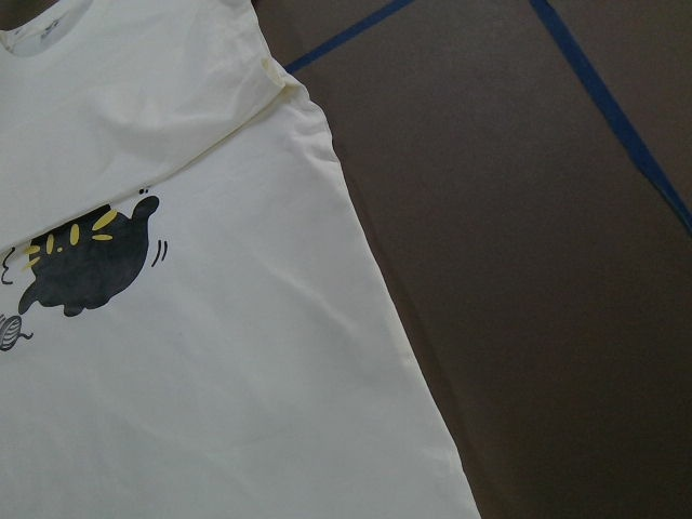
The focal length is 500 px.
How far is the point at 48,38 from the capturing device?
541 mm

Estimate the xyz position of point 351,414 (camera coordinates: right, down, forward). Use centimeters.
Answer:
(0.3, 9.1, 29.1)

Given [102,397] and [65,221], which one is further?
[65,221]

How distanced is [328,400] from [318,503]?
5.6 centimetres

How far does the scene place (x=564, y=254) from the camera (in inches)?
10.71

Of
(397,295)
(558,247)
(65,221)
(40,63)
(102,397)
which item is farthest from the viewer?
(40,63)

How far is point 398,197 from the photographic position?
32.1 cm

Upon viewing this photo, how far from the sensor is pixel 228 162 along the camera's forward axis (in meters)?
0.383

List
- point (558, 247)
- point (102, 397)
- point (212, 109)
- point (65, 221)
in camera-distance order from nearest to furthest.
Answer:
point (558, 247), point (102, 397), point (212, 109), point (65, 221)

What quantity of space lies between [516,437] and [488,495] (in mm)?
33

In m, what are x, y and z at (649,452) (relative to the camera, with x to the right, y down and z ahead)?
(0.141, 0.091, 0.233)

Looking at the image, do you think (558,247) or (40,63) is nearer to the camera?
(558,247)

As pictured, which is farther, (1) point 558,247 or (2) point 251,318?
(2) point 251,318

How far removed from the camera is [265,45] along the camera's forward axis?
39.7cm

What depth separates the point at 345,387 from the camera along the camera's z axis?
0.973ft

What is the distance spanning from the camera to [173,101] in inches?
16.92

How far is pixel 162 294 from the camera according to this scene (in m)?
0.370

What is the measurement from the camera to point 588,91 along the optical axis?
0.293m

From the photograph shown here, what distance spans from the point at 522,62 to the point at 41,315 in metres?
0.417

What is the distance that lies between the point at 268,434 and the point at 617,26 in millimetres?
323

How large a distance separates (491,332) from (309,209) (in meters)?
0.145

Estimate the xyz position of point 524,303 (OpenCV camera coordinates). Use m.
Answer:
(0.097, 0.025, 0.273)

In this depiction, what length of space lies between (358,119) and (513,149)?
110 mm
